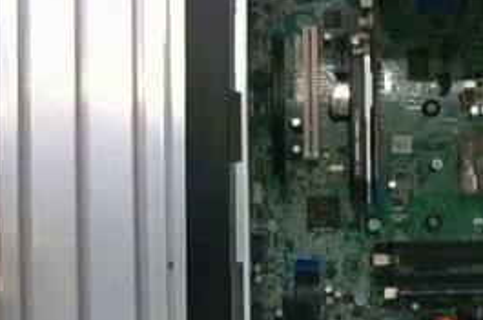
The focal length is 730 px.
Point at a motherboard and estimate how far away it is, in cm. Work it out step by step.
Position in the image: (447, 151)
Opposite edges: (437, 314), (446, 7)
Size in pixels = √((446 - 437)² + (314 - 7)²) = 307 px
Real size ≈ 20.2 cm
Depth = focal length × real size / size in pixels = 730 × 20.2 / 307 = 48.0 cm
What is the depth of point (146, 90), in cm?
49.3
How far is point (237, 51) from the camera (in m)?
0.32
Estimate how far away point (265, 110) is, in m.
0.47
